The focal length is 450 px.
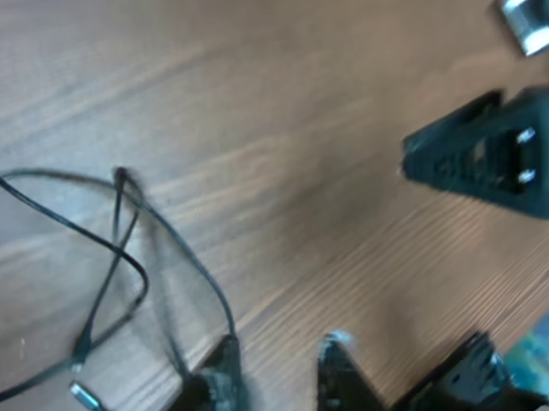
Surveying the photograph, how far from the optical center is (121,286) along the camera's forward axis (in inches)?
17.13

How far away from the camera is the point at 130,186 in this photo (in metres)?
0.449

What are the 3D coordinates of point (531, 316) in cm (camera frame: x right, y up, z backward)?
(40.8, -17.7, -69.6)

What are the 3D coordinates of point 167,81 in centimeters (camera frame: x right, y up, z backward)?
(-11.5, 13.3, -48.0)

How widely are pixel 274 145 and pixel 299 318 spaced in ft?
0.668

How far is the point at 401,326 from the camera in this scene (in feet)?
1.897

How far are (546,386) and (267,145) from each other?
3.497ft

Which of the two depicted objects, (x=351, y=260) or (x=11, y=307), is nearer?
(x=11, y=307)

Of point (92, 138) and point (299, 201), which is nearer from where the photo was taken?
point (92, 138)

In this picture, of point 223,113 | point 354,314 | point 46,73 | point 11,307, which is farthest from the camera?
point 354,314

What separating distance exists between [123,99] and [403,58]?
15.76 inches

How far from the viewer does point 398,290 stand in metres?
0.584

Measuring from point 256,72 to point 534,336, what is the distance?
0.998 meters

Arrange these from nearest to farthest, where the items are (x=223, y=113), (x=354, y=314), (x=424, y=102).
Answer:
(x=223, y=113) < (x=354, y=314) < (x=424, y=102)

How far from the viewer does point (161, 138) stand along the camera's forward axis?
46.9 cm

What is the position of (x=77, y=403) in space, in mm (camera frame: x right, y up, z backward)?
(-178, -179, -407)

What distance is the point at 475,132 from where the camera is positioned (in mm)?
237

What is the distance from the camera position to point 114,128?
0.450 m

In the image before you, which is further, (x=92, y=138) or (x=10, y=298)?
(x=92, y=138)

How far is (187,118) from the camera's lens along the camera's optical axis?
1.591ft

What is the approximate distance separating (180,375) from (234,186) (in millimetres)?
204

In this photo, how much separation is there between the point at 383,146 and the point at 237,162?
21.5 cm

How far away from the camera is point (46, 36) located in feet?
1.417
